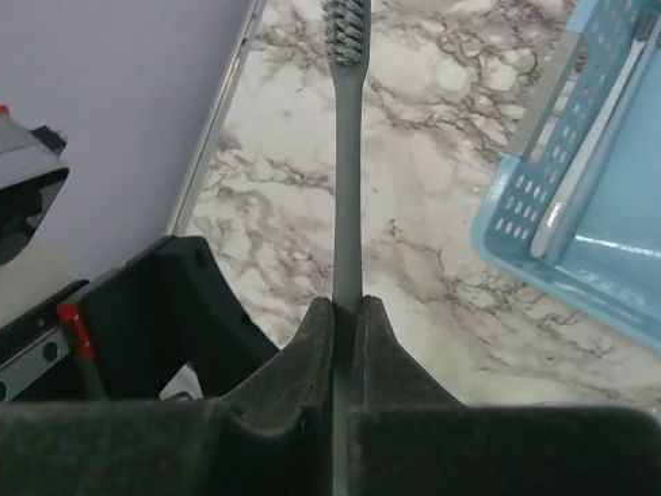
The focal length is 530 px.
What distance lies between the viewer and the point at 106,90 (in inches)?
22.06

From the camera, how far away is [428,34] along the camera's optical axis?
1.483 ft

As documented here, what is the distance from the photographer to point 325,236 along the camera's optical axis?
49.4cm

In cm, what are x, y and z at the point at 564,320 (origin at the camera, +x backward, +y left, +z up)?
(-36.2, -16.5, -5.1)

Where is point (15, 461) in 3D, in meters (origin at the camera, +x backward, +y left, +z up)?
(-0.034, 0.019, -0.013)

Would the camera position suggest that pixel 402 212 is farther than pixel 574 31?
Yes

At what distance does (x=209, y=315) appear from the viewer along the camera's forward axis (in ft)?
0.69

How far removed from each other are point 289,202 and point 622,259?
11.96 inches

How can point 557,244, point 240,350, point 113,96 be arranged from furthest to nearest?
1. point 113,96
2. point 557,244
3. point 240,350

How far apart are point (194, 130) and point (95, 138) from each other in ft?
0.38

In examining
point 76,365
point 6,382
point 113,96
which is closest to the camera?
point 6,382

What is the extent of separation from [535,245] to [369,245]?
0.15 m

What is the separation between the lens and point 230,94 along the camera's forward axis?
1.984ft

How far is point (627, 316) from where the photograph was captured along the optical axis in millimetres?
303

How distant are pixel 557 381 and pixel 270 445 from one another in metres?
0.37

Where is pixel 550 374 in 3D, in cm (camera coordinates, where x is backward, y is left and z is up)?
(-36.4, -15.6, -9.0)

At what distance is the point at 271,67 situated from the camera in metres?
0.56

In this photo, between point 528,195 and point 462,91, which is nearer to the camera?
point 528,195

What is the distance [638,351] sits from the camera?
33.2cm

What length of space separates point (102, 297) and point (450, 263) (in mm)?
290

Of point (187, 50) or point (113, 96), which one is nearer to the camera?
point (113, 96)

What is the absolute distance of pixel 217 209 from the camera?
0.58 metres

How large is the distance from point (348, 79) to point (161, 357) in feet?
0.44
